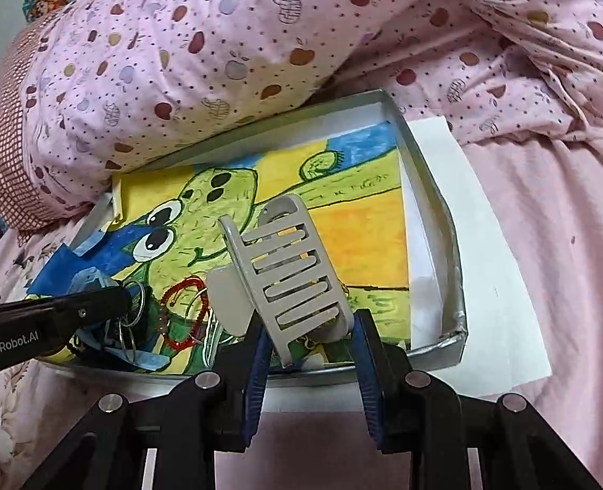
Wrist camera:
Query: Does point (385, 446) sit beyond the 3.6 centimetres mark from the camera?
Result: yes
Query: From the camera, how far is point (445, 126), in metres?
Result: 0.265 metres
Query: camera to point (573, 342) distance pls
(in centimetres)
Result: 10.8 centimetres
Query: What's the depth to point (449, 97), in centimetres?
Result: 25.4 centimetres
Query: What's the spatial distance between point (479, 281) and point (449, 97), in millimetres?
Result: 187 millimetres
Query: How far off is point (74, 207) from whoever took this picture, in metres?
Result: 0.367 metres
